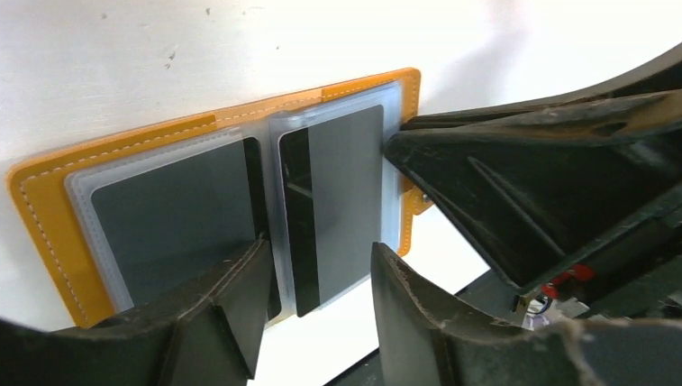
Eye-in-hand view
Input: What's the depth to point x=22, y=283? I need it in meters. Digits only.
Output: 0.107
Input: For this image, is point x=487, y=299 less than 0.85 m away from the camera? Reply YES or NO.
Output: YES
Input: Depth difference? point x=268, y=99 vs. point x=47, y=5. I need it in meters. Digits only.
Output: 0.047
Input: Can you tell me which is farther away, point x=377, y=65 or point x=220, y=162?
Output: point x=377, y=65
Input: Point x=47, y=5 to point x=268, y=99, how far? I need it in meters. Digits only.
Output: 0.065
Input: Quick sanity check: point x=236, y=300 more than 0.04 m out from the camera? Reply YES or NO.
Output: YES
